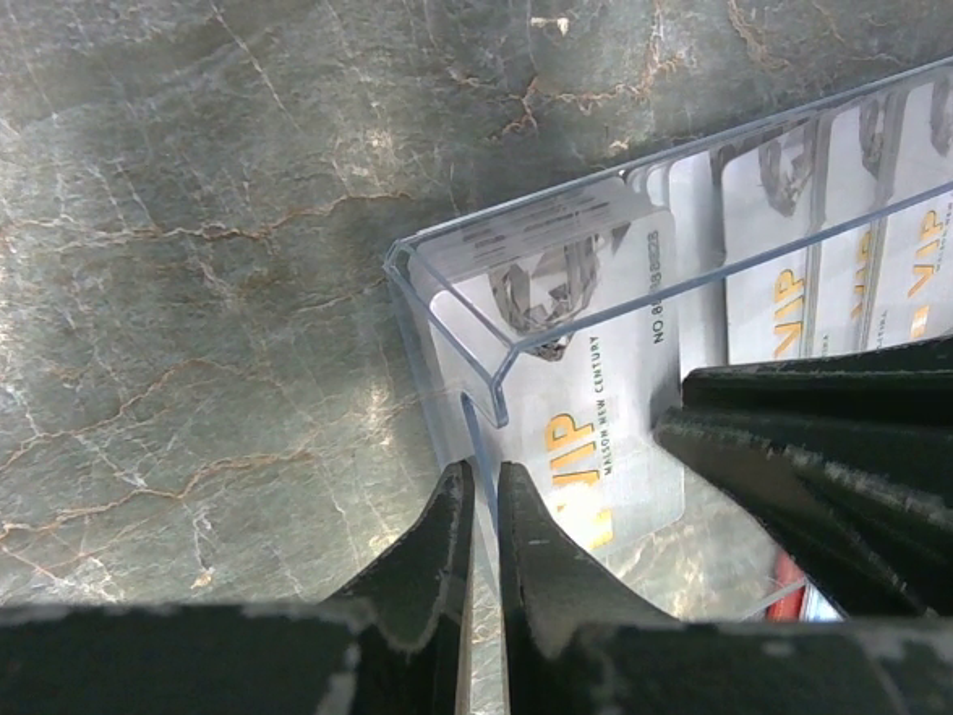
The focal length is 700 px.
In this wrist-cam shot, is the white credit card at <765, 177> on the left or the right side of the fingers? right
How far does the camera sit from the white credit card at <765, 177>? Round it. 7 inches
